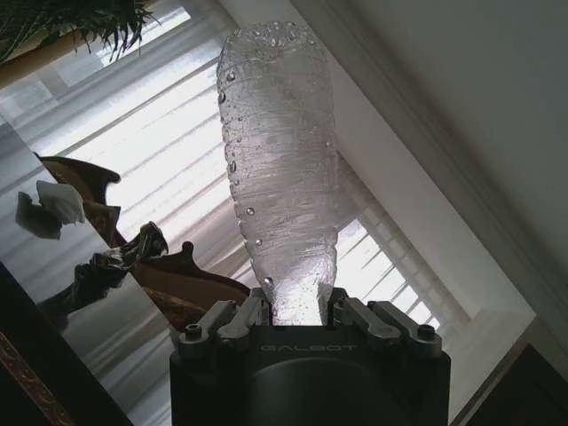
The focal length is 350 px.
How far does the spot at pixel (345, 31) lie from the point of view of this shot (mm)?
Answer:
2009 millimetres.
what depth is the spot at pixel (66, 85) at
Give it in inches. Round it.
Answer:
98 inches.
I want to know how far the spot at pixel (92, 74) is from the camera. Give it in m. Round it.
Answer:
2.53 metres.
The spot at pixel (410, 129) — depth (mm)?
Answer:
1996 millimetres.
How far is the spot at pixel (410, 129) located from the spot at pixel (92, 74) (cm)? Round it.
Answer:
227 centimetres.
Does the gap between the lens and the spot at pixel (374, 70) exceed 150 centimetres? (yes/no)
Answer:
Yes.
